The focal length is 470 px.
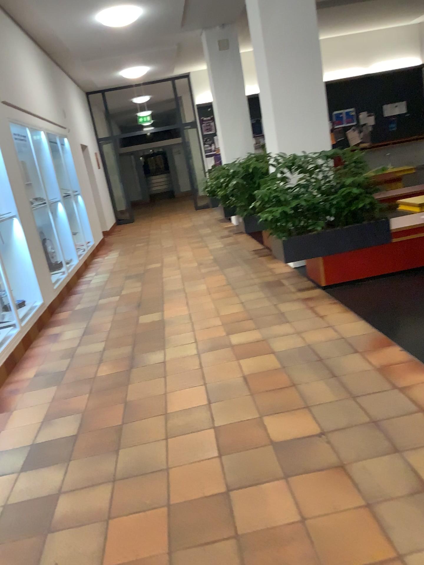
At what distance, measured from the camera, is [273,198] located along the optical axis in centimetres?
431

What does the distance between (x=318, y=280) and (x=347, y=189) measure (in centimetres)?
85

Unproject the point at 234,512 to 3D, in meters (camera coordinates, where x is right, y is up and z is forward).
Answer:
(0.09, -0.93, 1.85)

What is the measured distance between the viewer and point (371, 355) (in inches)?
114

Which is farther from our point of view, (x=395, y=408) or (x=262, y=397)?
(x=262, y=397)

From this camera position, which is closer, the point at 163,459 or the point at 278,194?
the point at 163,459

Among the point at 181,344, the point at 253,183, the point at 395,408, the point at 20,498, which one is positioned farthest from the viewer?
the point at 253,183

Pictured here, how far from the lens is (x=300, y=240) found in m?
4.21

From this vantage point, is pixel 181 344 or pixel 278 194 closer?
pixel 181 344

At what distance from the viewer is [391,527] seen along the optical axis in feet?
5.40

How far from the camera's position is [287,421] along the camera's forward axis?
93.7 inches

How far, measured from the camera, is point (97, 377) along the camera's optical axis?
10.9 feet

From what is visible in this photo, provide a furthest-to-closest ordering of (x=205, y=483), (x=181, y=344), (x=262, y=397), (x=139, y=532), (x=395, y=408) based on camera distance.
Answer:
(x=181, y=344)
(x=262, y=397)
(x=395, y=408)
(x=205, y=483)
(x=139, y=532)

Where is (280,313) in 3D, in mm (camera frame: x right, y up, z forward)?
(577, -308, 3906)

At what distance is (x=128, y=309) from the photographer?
4.84 meters

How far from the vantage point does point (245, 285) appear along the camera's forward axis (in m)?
4.85

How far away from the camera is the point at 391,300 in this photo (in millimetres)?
3766

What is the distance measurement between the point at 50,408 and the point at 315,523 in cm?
190

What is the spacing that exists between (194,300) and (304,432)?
2.55 m

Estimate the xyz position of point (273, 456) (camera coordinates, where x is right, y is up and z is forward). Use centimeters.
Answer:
(28, -82, 213)

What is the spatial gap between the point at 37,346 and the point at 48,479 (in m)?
2.08

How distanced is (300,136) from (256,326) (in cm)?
205

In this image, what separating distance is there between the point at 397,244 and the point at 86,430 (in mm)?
3079
